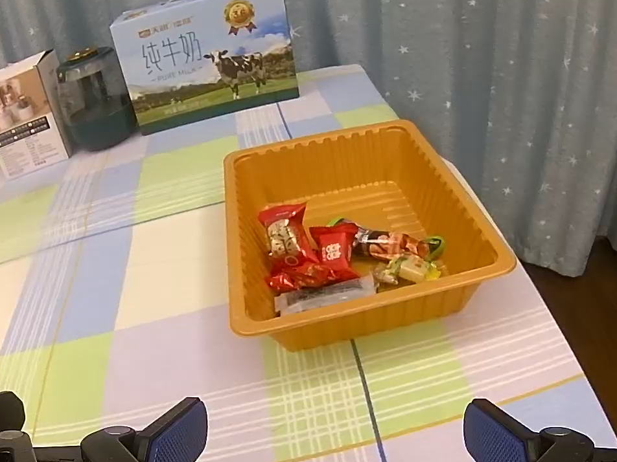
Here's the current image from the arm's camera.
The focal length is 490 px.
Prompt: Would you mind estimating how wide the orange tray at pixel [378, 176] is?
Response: 21.7 centimetres

